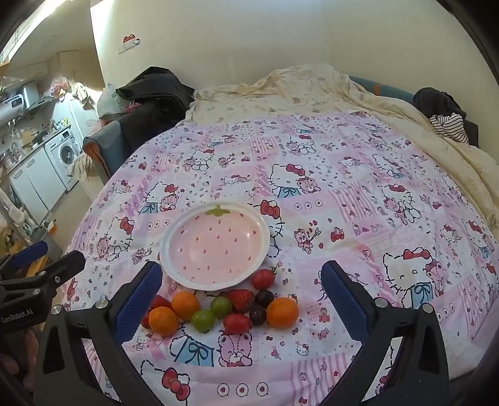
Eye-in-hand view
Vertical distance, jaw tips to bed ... 148 mm
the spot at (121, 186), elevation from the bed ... 44 mm
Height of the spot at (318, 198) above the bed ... 0 mm
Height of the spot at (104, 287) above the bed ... 16 mm
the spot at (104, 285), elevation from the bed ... 17 mm
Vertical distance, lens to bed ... 261 mm
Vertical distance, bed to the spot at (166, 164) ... 20 mm
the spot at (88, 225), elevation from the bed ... 38 mm
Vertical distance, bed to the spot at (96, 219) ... 35 mm
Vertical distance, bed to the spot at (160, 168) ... 21 mm
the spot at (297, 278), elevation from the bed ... 0 mm
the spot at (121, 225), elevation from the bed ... 21 mm
